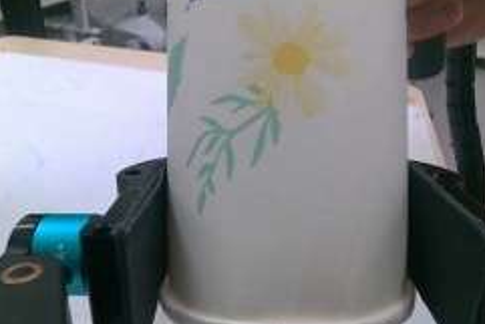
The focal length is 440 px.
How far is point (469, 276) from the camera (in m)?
0.077
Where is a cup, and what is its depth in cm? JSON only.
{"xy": [286, 147], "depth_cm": 8.2}
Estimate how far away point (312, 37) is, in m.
0.081
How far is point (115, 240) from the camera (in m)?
0.074
